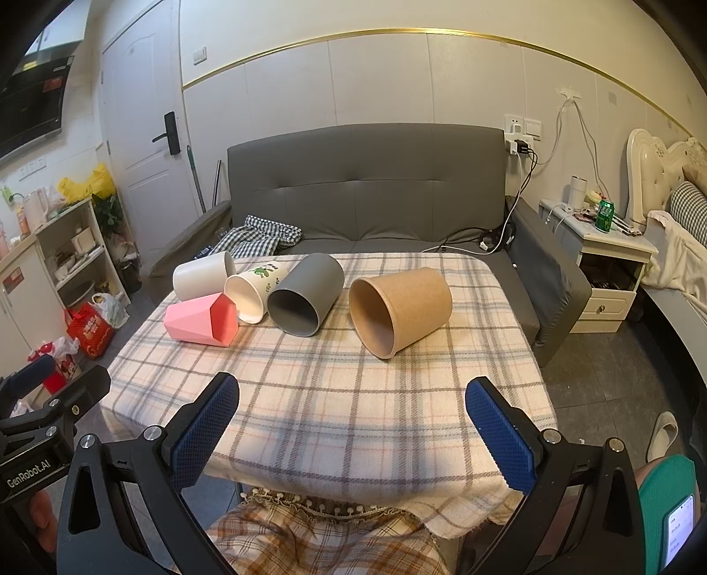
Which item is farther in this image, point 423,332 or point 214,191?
point 214,191

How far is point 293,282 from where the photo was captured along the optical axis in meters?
0.31

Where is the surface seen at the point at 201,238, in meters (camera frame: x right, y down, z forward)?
(-0.628, -0.242, 0.989)

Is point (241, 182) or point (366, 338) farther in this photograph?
point (241, 182)

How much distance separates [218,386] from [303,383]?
189mm

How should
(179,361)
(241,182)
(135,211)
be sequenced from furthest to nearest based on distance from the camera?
(135,211), (241,182), (179,361)

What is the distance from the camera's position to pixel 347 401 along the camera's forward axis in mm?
249

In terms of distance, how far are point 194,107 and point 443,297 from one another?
1.47 m

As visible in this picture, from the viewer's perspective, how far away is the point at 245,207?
3.590 ft

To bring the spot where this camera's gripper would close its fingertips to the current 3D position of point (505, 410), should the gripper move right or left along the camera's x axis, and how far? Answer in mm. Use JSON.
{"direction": "right", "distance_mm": 51}

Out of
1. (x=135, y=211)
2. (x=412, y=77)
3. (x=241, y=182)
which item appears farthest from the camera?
(x=135, y=211)

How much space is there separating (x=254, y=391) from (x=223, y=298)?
128 mm

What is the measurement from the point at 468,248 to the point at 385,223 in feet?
1.06

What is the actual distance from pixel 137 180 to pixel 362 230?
1551mm

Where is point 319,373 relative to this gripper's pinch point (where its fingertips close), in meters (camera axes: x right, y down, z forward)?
(-0.037, 0.046, 0.151)

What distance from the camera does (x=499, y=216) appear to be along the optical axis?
89.1cm

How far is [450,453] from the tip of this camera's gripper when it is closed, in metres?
0.14

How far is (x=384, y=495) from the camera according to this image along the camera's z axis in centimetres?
17.7

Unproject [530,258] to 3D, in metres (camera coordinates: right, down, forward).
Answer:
(0.538, -0.115, 0.696)

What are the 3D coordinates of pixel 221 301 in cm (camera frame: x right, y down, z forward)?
(-16.5, 0.6, 31.4)

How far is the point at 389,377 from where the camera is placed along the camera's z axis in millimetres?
270

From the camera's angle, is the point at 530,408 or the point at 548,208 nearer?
the point at 530,408

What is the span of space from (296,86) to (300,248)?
2.329 ft

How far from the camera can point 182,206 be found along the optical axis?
1.31 metres

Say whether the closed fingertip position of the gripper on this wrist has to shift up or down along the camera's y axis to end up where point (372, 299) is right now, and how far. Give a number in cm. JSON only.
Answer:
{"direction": "up", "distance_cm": 3.3}

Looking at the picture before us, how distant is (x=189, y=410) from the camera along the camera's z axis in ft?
0.24

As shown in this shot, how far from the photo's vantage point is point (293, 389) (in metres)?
0.27
